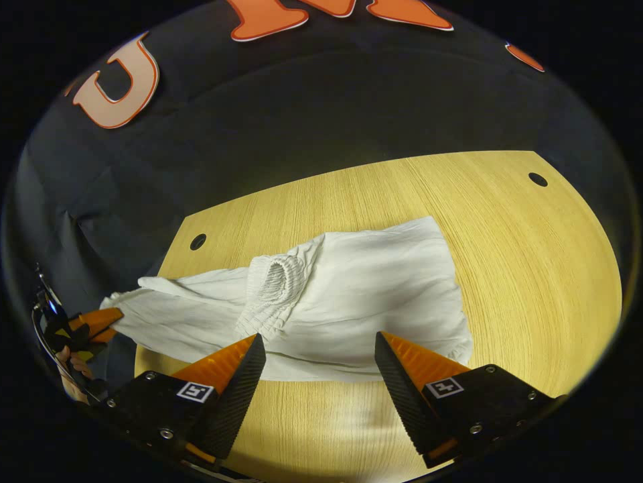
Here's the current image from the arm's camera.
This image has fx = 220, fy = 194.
Prompt: How distant is the white trousers at (367, 302) from the spot at (218, 192)? Use inches.
Response: 21.0

Prompt: Give the depth of the spot at (290, 325) relative to the camera. Use inches.
Response: 10.6

Prompt: closer to camera: the spot at (321, 263) or the white trousers at (367, 302)?
Response: white trousers at (367, 302)

Prompt: checking depth order, the spot at (218, 179) or the spot at (187, 304) nearer the camera?
Response: spot at (187, 304)

Prompt: distance camera the spot at (327, 399)
Use inches.
Response: 8.0

